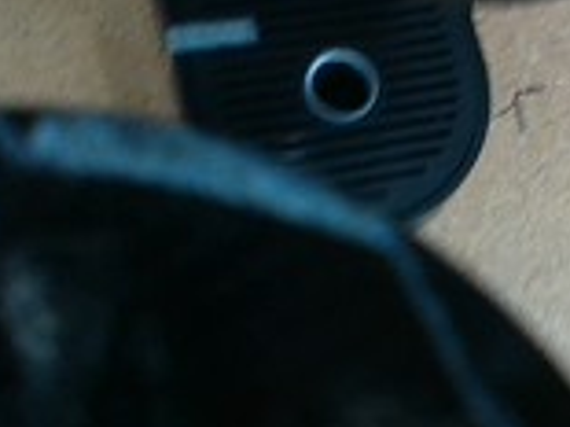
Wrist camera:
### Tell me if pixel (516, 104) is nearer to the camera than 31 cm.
No

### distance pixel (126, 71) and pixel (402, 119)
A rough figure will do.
Approximately 0.11 m

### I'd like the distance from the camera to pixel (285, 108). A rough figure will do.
Approximately 0.42 m

